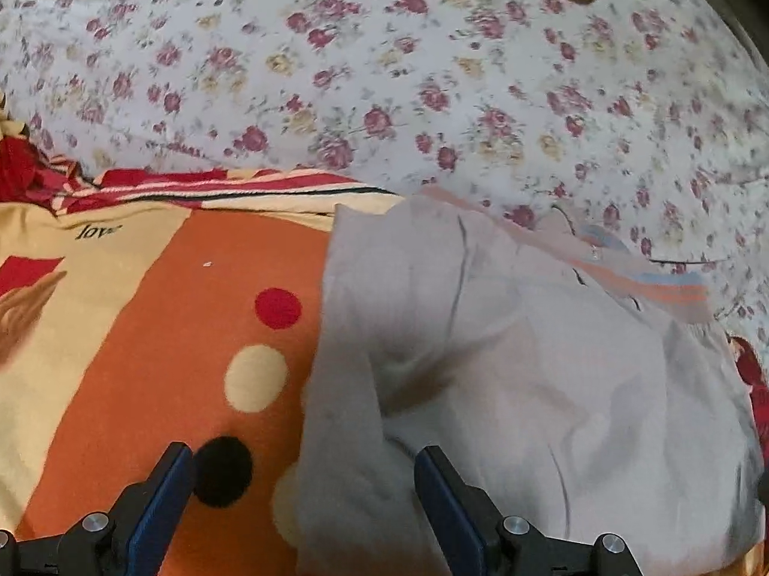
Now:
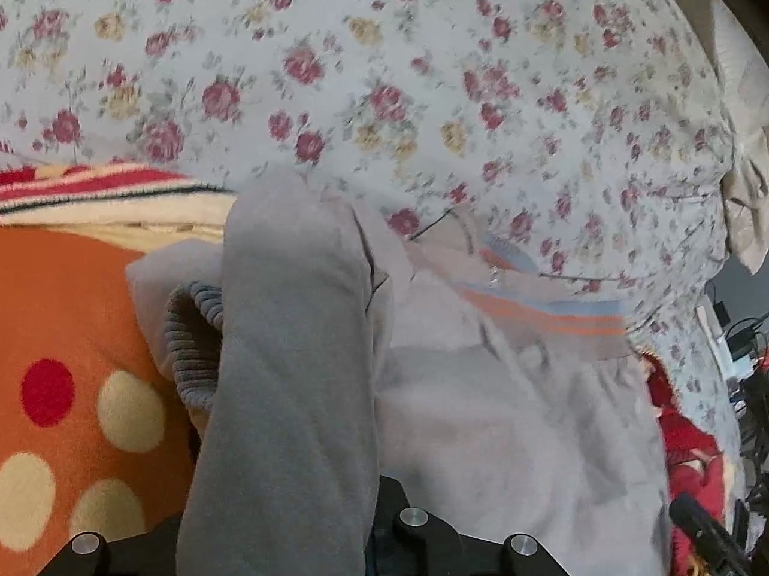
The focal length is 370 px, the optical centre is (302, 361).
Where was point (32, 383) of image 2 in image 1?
[264, 301]
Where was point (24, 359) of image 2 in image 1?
[254, 287]
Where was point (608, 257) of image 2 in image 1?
[688, 241]
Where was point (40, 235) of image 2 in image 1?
[244, 216]
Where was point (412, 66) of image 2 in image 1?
[509, 92]
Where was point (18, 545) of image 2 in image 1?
[250, 408]
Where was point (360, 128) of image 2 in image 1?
[481, 143]
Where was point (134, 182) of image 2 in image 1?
[317, 183]
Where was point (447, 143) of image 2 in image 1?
[545, 151]
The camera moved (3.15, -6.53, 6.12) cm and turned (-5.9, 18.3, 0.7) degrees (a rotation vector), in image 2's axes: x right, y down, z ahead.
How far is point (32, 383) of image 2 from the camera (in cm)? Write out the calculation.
Match in image 1: (264, 301)
Lens distortion: too large to triangulate
Depth by eye ~ 13.2 cm
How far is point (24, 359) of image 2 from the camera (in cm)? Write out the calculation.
Match in image 1: (254, 287)
Lens distortion: too large to triangulate
Depth by eye ~ 13.6 cm
